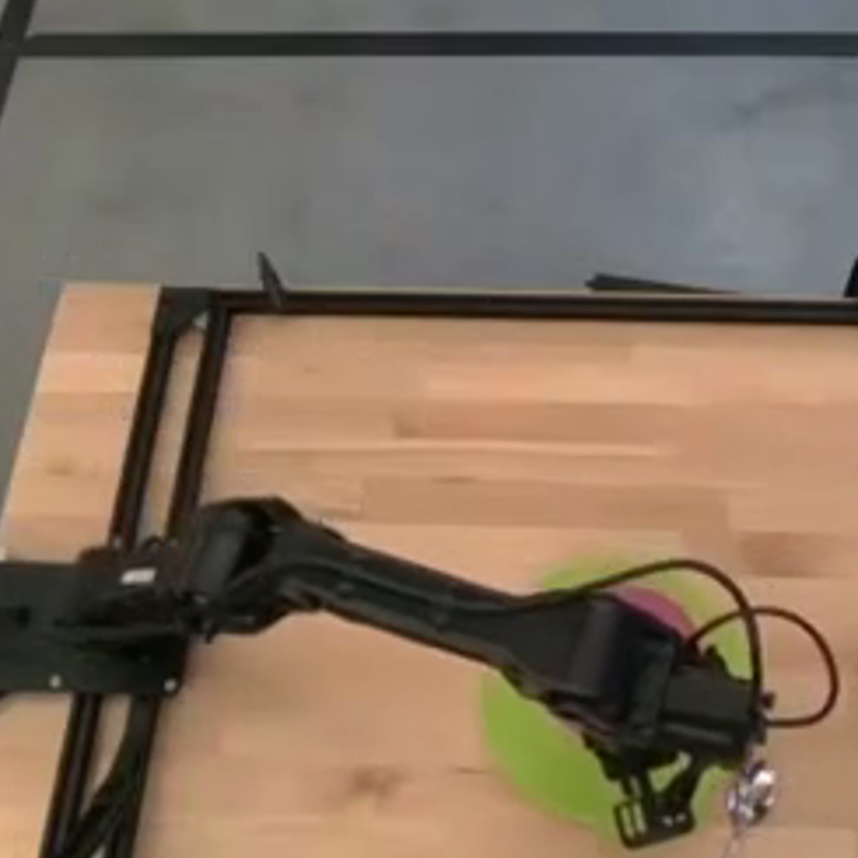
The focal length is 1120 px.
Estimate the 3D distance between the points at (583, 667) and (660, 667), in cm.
6.6
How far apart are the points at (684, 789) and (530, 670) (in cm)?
20.9
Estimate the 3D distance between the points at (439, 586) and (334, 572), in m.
0.064
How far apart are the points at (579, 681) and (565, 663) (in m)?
0.014
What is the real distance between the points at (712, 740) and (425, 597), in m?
0.206
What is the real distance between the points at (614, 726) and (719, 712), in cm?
6.9
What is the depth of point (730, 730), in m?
0.713
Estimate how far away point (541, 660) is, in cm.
67.5
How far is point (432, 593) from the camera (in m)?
0.685
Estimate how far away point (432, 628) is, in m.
0.677
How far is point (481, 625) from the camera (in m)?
0.683
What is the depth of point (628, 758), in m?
0.840
